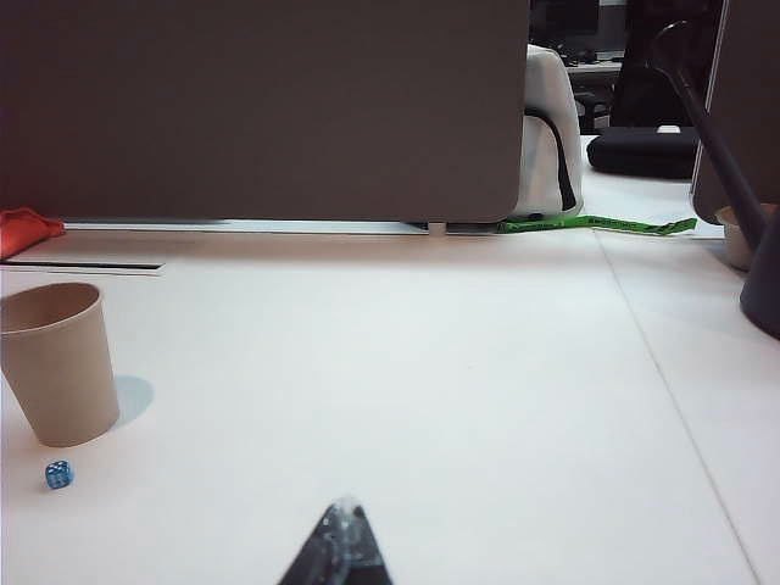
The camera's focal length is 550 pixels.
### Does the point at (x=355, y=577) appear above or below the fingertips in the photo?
below

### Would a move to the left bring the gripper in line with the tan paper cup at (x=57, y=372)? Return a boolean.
true

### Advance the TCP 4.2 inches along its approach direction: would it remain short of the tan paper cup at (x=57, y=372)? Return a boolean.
true

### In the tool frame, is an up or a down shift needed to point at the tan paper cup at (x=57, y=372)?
down

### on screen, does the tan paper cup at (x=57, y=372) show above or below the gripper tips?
above

